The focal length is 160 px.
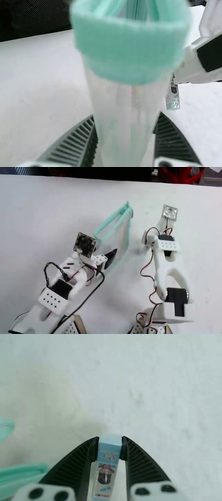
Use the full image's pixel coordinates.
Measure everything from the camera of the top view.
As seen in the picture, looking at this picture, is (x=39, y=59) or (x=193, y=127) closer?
(x=193, y=127)

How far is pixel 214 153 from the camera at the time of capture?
214 mm

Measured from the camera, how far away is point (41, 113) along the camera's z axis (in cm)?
26.2

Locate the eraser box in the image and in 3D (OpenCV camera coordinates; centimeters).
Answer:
[172,98], at (7.7, 1.9, 20.2)

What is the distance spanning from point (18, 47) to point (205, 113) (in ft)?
1.341

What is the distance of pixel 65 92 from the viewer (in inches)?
11.26

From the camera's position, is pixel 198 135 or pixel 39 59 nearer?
pixel 198 135

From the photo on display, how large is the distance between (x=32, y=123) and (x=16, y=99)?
0.063 m

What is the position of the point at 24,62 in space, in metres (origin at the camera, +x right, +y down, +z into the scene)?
(-0.184, -0.045, 0.345)

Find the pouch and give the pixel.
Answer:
(129, 44)

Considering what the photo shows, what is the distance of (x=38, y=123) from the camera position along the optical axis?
0.250 m

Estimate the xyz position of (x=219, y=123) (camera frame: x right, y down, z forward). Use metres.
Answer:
(0.165, 0.060, 0.241)

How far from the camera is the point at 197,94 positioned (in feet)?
0.906

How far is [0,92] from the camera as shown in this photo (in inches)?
11.61

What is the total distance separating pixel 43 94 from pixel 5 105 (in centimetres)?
6.5

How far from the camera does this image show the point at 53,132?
23.9 centimetres

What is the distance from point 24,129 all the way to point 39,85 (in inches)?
3.41

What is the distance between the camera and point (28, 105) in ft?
0.895
